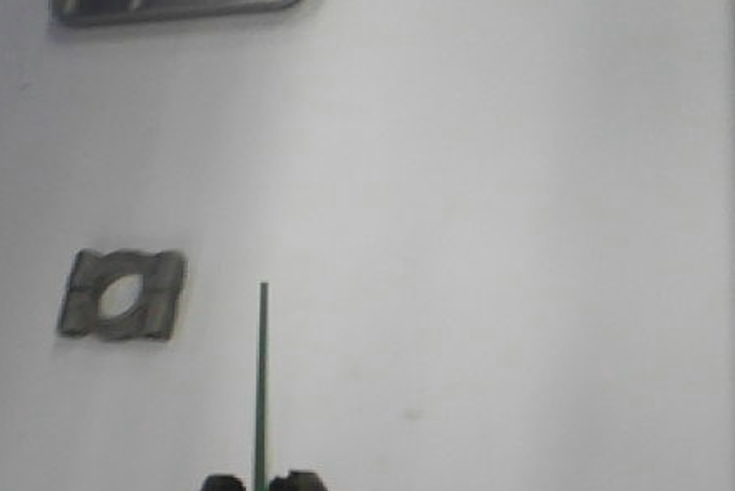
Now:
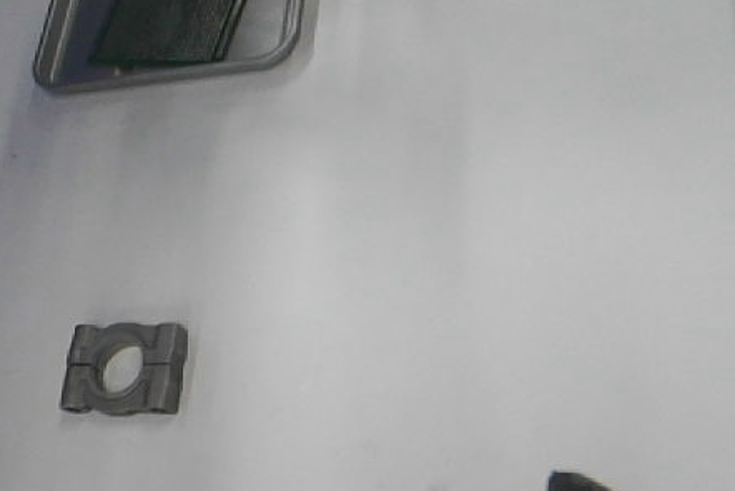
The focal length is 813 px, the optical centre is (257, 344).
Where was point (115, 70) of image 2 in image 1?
[132, 3]
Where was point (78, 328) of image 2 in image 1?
[80, 255]
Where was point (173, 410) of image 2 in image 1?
[167, 336]
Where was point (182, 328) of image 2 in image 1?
[181, 258]
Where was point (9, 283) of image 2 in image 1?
[12, 209]
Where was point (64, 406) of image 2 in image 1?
[61, 329]
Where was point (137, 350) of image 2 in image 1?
[136, 278]
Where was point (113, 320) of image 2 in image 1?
[114, 248]
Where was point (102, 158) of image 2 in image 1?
[111, 92]
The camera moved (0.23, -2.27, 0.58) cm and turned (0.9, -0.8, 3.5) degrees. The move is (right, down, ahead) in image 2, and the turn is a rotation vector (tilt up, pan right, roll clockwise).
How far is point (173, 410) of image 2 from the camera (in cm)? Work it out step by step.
In image 1: (167, 336)
Lens distortion: small
Corrected for the turn = (167, 336) rotated by (-0.9, 0.8, -3.5) degrees = (179, 354)
Parallax in y = 354 − 410 = -56 px
Pixels from centre = 354 − 344 = 10 px
Depth = (focal length × move down − pixels from centre × move ahead) / parallax = (813 × (-2.27) − 10 × 0.58) / (-56) = (-1845.51 − 5.8) / (-56) = -1851.31 / (-56) = 33.1 cm
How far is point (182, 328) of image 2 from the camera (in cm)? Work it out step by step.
In image 1: (181, 258)
Lens distortion: small
Corrected for the turn = (181, 258) rotated by (-0.9, 0.8, -3.5) degrees = (188, 275)
Parallax in y = 275 − 328 = -53 px
Pixels from centre = 275 − 344 = -69 px
Depth = (focal length × move down − pixels from centre × move ahead) / parallax = (813 × (-2.27) − (-69) × 0.58) / (-53) = (-1845.51 − (-40.02)) / (-53) = -1805.49 / (-53) = 34.1 cm
